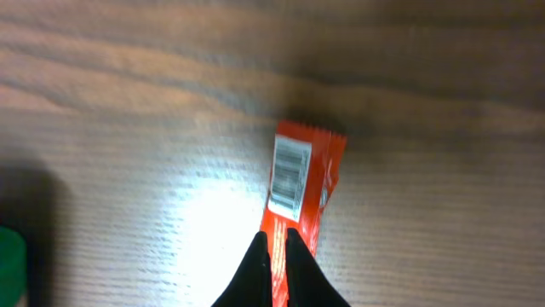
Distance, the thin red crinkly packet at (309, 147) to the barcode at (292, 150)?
0.7 centimeters

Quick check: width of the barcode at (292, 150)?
1.6 centimeters

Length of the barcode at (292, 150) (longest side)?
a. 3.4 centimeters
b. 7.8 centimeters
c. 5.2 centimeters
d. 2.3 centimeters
a

